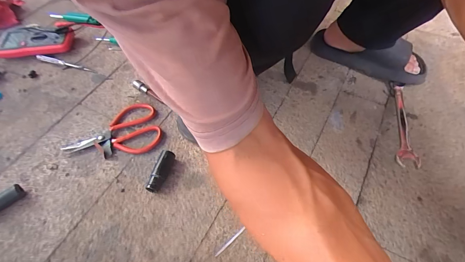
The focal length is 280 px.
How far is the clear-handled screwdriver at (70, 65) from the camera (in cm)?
71.4
